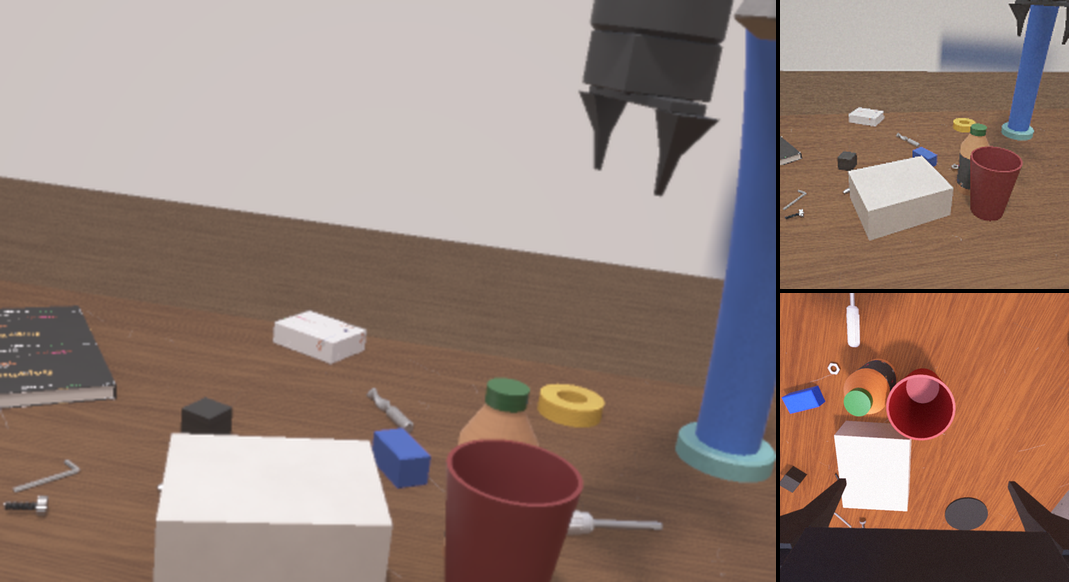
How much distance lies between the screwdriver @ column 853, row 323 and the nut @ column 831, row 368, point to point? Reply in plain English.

Approximately 8.2 cm.

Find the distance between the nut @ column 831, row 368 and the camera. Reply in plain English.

Approximately 37.6 cm.

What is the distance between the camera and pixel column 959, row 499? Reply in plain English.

I'd say 49.6 cm.

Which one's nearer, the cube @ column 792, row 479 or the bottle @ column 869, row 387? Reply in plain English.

The bottle is nearer the lens.

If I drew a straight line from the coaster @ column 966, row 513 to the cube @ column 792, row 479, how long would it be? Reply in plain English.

About 35.8 cm, straight-line.

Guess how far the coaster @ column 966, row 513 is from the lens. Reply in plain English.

It's 51.2 cm away.

